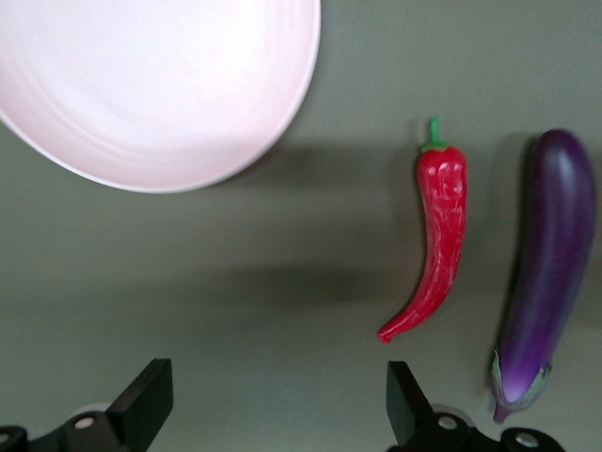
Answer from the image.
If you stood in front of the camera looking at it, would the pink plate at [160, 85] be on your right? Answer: Yes.
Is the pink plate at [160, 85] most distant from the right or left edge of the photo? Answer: Right.
